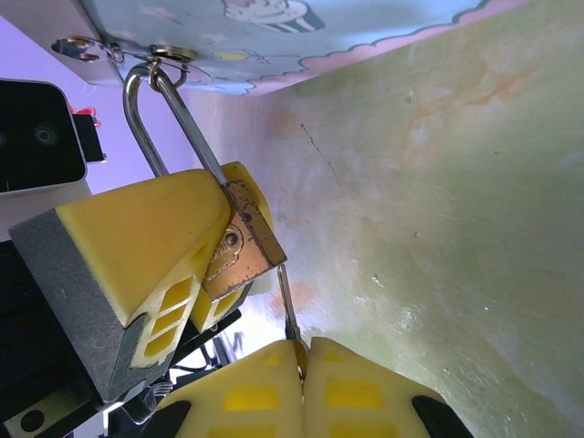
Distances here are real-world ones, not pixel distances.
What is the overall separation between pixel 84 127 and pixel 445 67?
0.153 m

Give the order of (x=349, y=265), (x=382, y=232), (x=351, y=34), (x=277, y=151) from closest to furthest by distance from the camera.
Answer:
(x=351, y=34)
(x=382, y=232)
(x=349, y=265)
(x=277, y=151)

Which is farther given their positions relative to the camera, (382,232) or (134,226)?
(382,232)

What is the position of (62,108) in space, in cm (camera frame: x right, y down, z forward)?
(-9.9, -4.7, 15.0)

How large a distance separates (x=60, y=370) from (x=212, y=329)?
0.183 ft

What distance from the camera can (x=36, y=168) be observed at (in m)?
0.139

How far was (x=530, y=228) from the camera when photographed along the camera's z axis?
0.209ft

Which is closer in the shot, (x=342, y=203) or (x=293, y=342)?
(x=293, y=342)

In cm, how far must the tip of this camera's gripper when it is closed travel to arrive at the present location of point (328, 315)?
6.0

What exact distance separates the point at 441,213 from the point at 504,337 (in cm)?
2.9

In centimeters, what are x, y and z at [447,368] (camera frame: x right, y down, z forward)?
(3.8, 3.7, 8.7)

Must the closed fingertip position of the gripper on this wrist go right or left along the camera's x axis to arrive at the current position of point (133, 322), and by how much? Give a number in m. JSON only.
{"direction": "left", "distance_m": 0.041}

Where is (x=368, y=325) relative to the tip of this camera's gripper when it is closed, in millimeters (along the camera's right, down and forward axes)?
(23, 0, 28)

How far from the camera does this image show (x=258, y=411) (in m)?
0.060

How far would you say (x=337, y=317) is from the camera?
143mm

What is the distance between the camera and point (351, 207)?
0.124m

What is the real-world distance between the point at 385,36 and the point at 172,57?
5.8 centimetres

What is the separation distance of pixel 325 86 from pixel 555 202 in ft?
0.310

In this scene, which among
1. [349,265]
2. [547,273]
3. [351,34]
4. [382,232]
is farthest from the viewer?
[349,265]

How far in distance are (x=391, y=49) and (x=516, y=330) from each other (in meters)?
0.074

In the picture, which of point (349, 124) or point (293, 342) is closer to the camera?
point (293, 342)

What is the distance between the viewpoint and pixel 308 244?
0.540 feet

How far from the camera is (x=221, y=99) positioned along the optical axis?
1.097 feet

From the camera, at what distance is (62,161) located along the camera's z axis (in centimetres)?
14.7

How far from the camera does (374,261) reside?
114 mm

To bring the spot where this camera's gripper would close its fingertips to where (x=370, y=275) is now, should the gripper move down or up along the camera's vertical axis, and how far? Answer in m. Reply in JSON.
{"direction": "up", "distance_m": 0.018}

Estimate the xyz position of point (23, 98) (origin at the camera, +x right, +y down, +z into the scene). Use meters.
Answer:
(-0.107, -0.048, 0.138)
